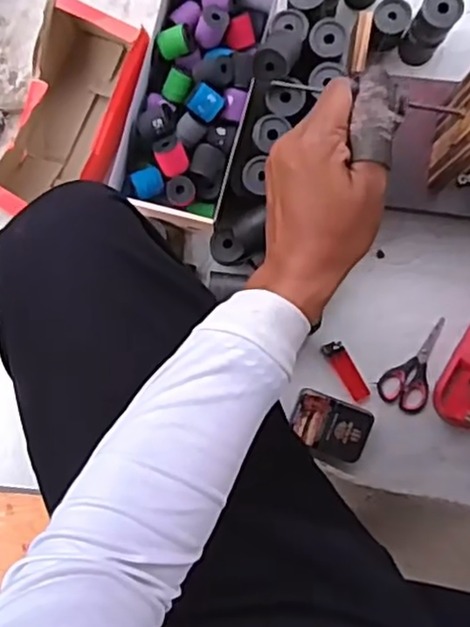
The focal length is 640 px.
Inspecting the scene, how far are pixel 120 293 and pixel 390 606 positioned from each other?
31.8cm

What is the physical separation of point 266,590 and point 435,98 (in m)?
0.567

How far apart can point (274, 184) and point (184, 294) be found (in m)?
0.101

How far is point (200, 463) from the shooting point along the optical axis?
406 mm

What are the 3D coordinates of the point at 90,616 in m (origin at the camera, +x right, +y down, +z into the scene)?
(-0.076, 0.159, 0.325)

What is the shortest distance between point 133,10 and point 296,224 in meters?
0.546

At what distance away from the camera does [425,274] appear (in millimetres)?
853

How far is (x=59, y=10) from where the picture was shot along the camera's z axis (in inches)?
29.93

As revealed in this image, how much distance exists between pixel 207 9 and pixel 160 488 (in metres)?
0.604

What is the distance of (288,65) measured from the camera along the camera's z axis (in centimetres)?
71.3

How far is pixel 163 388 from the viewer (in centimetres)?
42.9

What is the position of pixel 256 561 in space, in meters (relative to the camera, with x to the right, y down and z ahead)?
(0.014, 0.192, 0.500)

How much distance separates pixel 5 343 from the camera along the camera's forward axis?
481 millimetres

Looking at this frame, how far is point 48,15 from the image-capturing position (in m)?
0.756

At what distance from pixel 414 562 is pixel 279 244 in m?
0.490

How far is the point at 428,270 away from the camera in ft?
2.801

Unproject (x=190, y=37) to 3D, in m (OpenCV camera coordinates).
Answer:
(-0.059, -0.333, 0.787)

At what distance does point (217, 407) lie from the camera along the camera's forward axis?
0.420 meters
